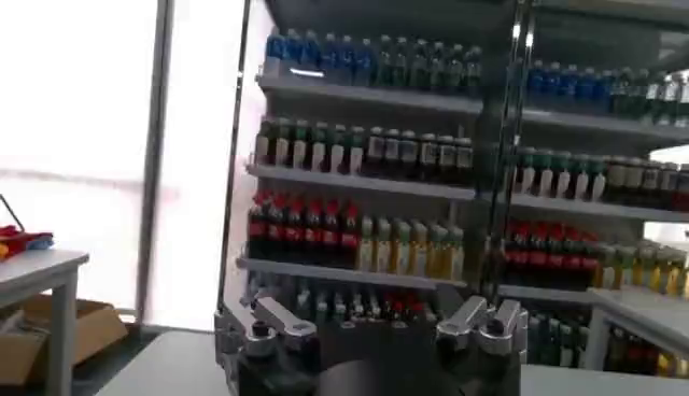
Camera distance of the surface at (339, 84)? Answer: 141.0 cm
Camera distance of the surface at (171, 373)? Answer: 48.7 cm
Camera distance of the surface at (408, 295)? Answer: 149.0 cm
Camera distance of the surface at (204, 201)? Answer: 195.2 cm
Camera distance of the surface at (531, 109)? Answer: 144.1 cm
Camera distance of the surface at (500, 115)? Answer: 127.6 cm
